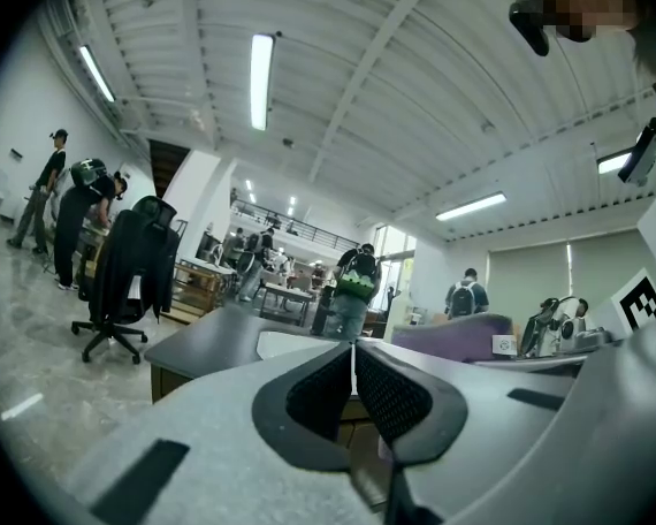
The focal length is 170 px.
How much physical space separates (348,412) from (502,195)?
2727 mm

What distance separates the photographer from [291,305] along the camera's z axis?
2.939m

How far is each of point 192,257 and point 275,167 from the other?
205.0 centimetres

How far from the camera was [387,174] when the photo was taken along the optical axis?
2.454 m

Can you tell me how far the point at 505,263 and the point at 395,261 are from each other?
2.645 metres

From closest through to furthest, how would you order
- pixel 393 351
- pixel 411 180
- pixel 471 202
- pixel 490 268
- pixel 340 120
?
pixel 393 351 → pixel 340 120 → pixel 471 202 → pixel 411 180 → pixel 490 268

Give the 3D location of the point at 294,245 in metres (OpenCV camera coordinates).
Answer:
(-0.895, -0.434, 4.553)

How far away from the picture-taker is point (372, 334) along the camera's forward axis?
2.209m

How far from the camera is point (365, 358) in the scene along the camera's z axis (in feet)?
0.312

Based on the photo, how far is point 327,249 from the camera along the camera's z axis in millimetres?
4634

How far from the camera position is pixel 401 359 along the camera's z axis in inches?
3.18

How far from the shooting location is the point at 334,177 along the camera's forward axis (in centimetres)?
296.4

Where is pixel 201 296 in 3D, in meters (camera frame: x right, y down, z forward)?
(-1.669, 0.457, 2.071)

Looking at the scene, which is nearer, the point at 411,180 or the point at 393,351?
the point at 393,351

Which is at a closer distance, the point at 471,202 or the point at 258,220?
the point at 471,202

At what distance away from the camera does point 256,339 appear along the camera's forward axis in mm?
450

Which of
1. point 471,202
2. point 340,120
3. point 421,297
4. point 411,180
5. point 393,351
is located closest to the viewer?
point 393,351

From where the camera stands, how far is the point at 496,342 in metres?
0.091

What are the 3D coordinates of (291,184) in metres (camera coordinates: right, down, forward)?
(-0.687, -1.420, 3.026)

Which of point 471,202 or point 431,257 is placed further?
point 431,257

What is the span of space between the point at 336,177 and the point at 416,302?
365.4cm

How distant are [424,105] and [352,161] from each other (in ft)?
4.399

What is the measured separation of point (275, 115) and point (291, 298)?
8.563 ft
